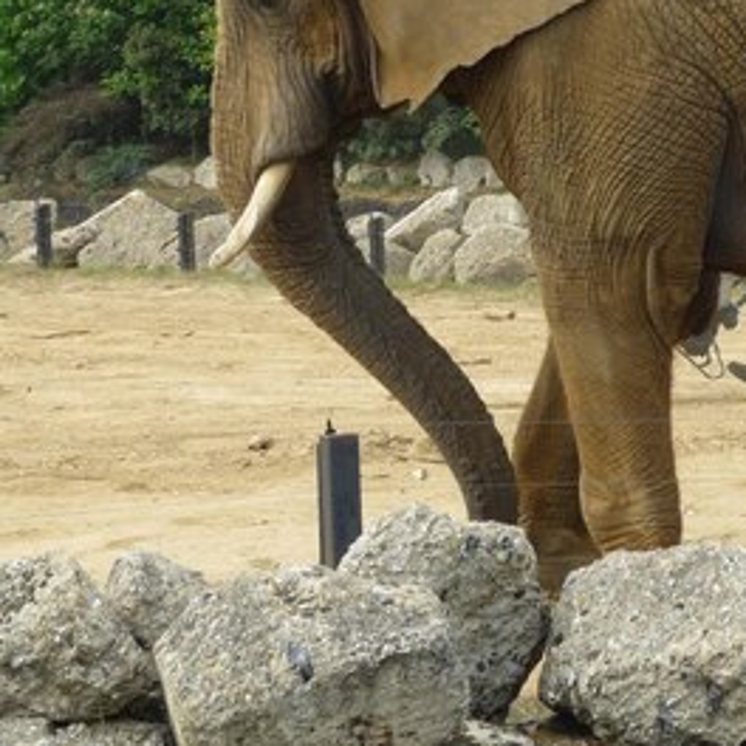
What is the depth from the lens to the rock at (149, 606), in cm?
555.1
